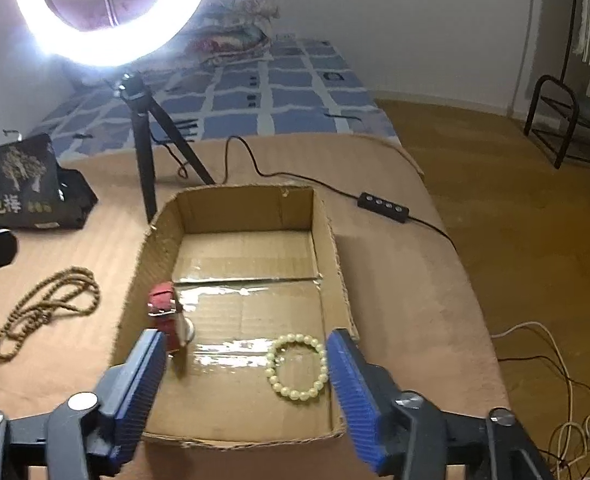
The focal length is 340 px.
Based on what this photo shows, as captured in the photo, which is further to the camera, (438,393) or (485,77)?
(485,77)

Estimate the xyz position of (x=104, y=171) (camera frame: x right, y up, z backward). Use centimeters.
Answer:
(-33.0, 12.5, -51.3)

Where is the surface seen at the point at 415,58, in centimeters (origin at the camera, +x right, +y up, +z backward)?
(63.8, 90.4, -144.5)

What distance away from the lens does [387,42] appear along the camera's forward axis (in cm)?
139.4

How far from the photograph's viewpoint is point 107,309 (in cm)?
31.3

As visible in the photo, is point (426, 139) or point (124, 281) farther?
point (426, 139)

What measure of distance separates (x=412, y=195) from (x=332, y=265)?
0.791 ft

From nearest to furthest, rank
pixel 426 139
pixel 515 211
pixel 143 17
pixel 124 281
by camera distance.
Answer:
pixel 143 17
pixel 124 281
pixel 515 211
pixel 426 139

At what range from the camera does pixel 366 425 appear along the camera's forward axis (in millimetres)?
75

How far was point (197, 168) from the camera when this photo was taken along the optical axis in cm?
43.6

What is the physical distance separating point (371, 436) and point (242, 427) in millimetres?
198

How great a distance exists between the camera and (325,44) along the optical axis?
4.102 feet

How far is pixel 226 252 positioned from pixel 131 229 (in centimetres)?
14.7

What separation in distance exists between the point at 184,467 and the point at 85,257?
11.37 inches

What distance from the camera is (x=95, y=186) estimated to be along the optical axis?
0.479 meters

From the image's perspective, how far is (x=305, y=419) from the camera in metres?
0.237

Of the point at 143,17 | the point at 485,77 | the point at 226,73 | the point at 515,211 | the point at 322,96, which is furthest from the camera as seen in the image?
the point at 485,77

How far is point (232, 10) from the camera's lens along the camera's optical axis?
857 mm

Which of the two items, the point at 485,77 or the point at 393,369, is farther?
the point at 485,77

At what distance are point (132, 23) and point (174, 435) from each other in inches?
15.42

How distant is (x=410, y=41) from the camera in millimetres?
1384

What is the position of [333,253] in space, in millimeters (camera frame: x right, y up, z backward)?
(34, -12, -297)

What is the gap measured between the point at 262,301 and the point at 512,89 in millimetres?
2001
